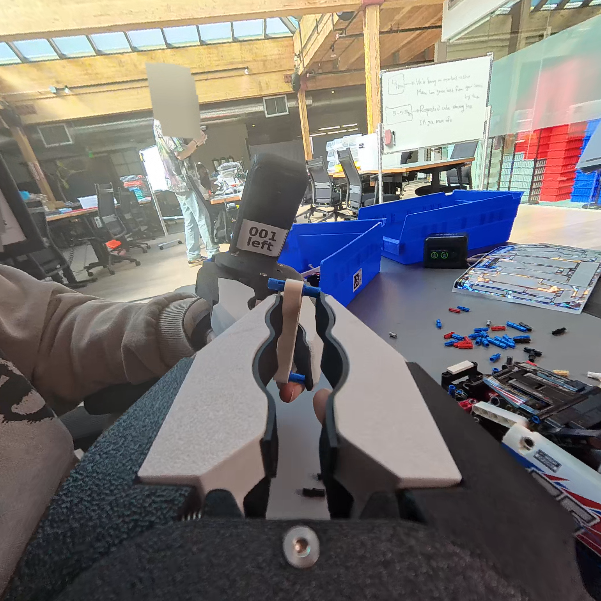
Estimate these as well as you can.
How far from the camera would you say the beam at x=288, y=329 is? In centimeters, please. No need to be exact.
14 cm

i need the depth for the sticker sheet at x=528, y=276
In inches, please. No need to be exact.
19 in

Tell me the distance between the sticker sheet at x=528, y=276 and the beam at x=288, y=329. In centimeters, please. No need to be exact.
48 cm

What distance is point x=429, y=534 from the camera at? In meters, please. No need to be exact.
0.05 m

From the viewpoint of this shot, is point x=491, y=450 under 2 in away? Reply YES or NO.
NO

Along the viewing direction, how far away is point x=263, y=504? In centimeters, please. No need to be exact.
21 cm

